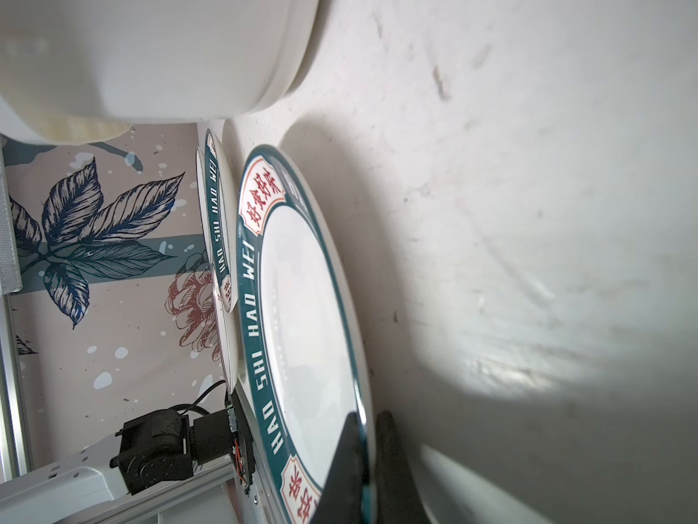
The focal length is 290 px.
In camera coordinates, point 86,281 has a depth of 67 cm.
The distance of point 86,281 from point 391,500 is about 83 cm.
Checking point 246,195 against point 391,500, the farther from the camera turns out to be point 246,195.
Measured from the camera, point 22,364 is 63 cm away.
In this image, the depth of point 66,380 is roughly 66 cm.
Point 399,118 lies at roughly 7 cm from the camera.
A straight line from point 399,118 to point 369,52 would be 2 cm long.
